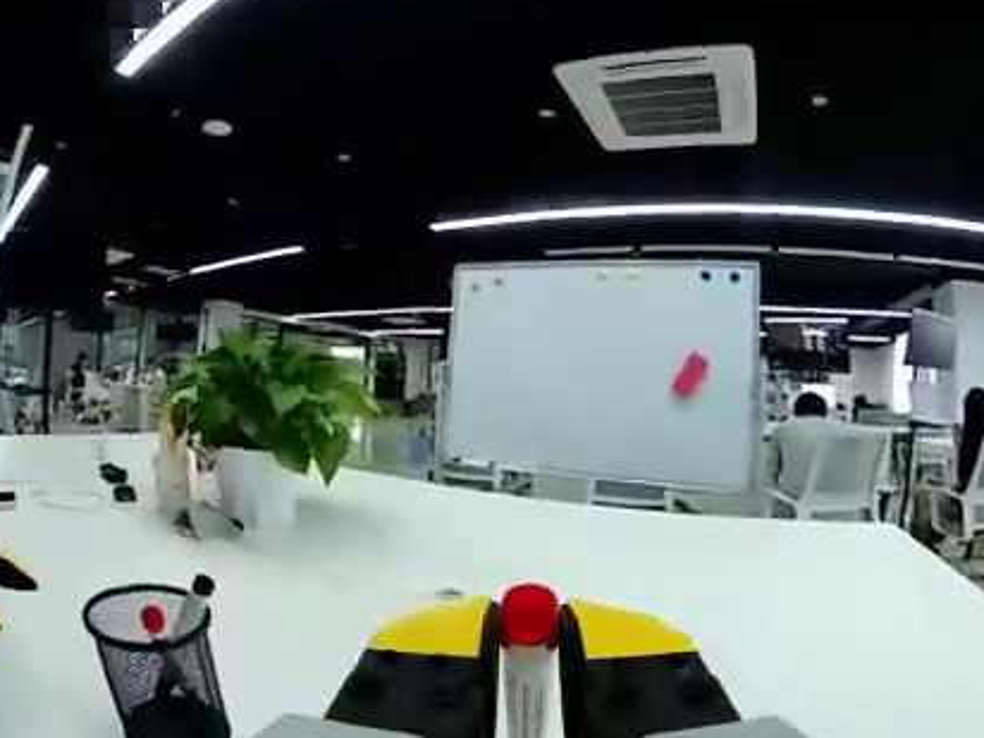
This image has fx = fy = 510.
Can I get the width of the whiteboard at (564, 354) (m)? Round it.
Around 0.60 m across.
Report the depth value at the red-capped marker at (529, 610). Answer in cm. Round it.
I'd estimate 11 cm.
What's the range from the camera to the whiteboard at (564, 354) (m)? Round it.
Approximately 1.44 m.
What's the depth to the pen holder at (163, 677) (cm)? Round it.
Roughly 20 cm from the viewpoint.
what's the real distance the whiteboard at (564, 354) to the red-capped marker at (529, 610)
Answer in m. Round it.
I'd say 1.34 m.
